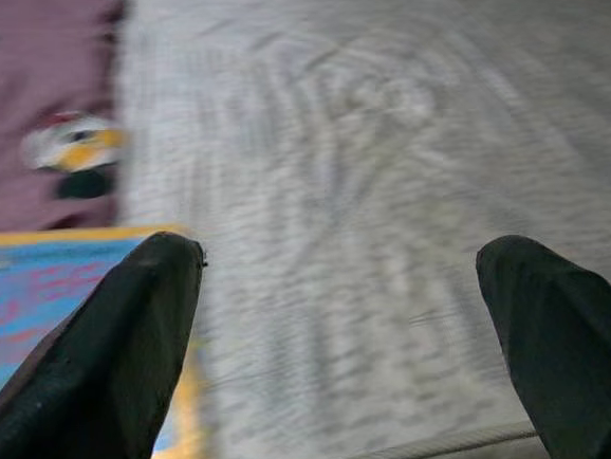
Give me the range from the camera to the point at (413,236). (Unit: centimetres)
38.7 cm
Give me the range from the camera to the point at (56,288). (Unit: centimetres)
30.6 cm
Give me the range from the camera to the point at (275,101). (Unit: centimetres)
52.8 cm
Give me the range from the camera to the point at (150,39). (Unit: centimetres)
62.6 cm
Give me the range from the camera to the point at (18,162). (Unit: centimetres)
40.6 cm
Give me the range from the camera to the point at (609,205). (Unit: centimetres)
42.0 cm
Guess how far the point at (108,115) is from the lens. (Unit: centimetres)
47.9 cm
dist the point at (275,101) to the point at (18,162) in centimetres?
27.9 cm
